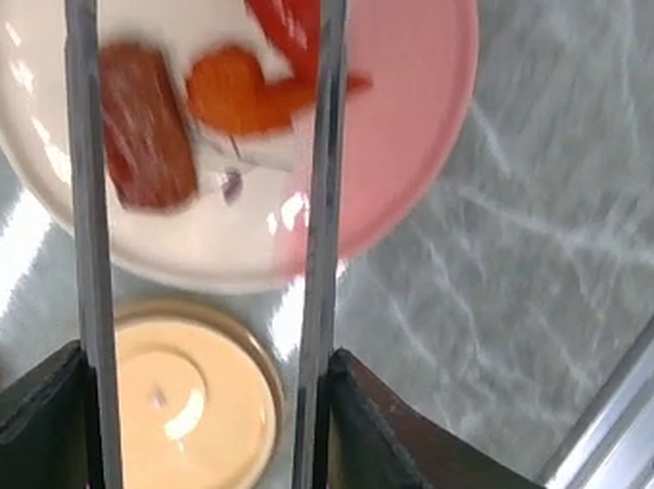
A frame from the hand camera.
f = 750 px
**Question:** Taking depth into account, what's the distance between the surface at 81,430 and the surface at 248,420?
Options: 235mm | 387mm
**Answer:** 235mm

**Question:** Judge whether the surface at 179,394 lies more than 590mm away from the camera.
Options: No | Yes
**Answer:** No

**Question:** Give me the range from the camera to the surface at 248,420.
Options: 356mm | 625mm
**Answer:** 356mm

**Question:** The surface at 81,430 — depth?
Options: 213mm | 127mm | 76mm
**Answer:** 127mm

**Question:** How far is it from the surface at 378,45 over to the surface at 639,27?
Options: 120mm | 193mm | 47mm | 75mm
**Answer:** 120mm

